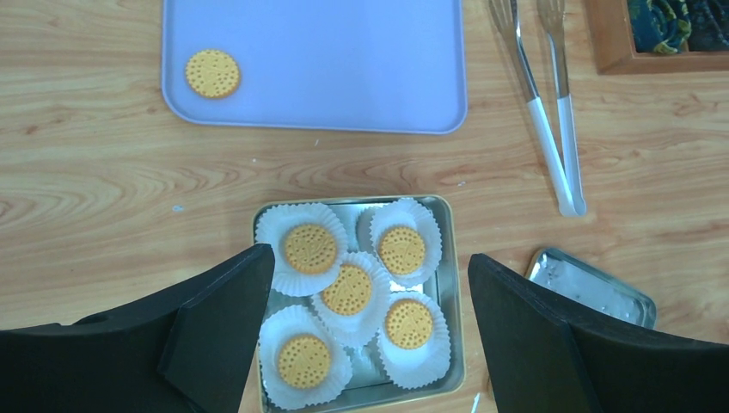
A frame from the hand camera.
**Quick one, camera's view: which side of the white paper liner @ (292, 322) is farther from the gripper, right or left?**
left

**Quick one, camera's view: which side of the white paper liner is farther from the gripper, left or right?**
left

